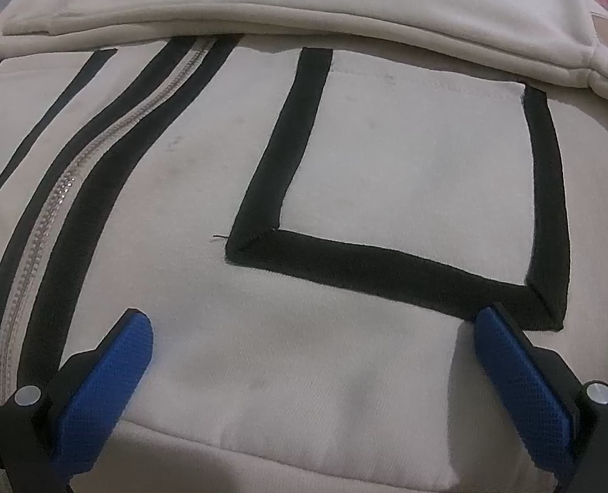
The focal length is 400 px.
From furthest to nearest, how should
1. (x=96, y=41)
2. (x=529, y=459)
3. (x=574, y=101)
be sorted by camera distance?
(x=96, y=41) → (x=574, y=101) → (x=529, y=459)

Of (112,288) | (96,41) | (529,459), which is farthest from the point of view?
(96,41)

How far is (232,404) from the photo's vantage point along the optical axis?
9.9 cm

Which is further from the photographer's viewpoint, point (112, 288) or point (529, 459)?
point (112, 288)

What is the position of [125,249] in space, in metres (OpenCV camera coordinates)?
(-0.058, 0.002, 0.120)

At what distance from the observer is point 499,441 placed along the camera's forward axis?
8.9 centimetres

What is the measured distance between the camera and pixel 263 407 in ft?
0.323

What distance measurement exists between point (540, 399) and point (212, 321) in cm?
8.8

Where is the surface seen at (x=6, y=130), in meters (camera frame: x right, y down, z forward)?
(-0.160, -0.057, 0.162)

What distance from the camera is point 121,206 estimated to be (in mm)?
127

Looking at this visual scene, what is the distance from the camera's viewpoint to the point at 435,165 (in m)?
0.138

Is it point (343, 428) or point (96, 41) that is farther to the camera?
point (96, 41)

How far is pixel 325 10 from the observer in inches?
6.72

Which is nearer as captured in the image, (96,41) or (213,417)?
(213,417)

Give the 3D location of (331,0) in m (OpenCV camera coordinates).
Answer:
(0.013, -0.123, 0.171)

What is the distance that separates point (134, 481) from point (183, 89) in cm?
15.8

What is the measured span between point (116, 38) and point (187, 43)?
0.049 m

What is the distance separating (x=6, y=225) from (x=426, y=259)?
15.5 cm

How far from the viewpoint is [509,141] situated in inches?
5.62

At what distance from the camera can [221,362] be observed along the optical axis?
4.12 inches

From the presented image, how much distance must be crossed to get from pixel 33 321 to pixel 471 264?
14.0cm

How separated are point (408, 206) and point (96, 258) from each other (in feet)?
0.346

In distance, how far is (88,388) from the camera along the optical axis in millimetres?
73
